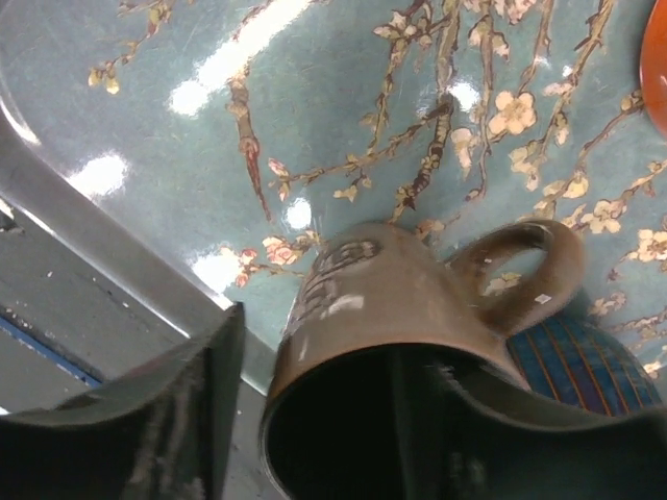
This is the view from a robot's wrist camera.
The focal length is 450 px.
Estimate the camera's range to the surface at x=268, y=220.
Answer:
Around 0.175 m
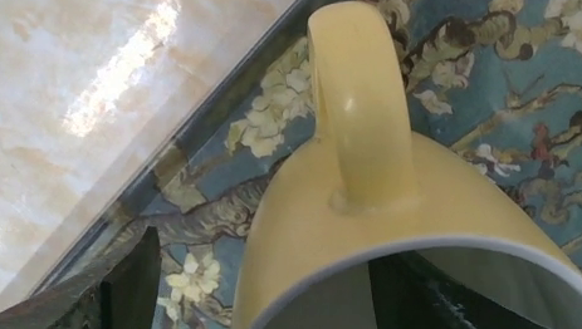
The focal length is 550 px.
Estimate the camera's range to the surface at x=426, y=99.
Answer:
Around 0.190 m
